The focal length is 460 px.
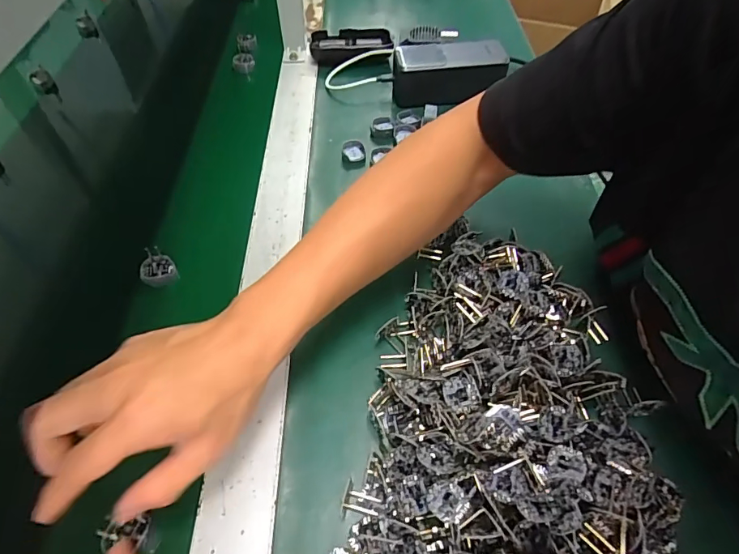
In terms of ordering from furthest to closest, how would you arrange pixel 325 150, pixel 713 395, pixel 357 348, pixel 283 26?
1. pixel 283 26
2. pixel 325 150
3. pixel 357 348
4. pixel 713 395

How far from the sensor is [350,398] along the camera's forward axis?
0.340m

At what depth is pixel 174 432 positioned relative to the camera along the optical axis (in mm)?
244

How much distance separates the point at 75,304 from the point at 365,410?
0.854 metres

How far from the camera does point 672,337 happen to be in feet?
0.936

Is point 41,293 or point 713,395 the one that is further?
point 41,293

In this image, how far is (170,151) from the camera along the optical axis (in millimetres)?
1424

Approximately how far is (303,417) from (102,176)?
1.316m

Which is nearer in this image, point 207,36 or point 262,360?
point 262,360

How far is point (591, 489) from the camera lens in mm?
276

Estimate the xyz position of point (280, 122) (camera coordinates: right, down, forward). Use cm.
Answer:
(-10.3, -17.9, 52.9)

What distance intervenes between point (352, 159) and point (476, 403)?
0.964ft

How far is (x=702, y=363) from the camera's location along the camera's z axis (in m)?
0.272

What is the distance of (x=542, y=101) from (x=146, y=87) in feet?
4.122

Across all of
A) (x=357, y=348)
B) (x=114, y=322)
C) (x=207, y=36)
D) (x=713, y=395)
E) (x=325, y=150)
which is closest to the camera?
(x=713, y=395)

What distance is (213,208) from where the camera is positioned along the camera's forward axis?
0.806m

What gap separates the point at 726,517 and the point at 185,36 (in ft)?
4.445

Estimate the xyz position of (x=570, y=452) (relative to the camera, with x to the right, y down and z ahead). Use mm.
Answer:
(127, 111, 289)

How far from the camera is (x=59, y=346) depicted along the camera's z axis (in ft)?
3.071

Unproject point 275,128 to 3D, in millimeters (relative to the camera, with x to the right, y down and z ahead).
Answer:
(-108, -171, 525)

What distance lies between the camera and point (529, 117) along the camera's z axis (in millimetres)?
303

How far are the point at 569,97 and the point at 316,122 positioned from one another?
1.043 feet
